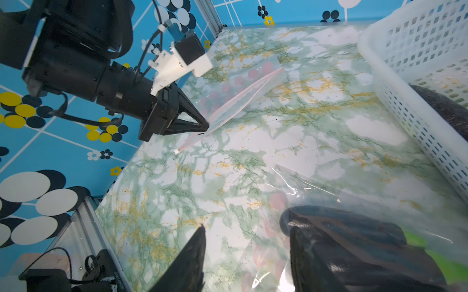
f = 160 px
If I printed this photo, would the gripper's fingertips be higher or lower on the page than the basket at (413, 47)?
lower
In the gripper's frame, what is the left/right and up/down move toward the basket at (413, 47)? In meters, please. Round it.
right: 0.26 m, up: 0.10 m
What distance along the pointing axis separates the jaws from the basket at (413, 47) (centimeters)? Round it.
23 cm
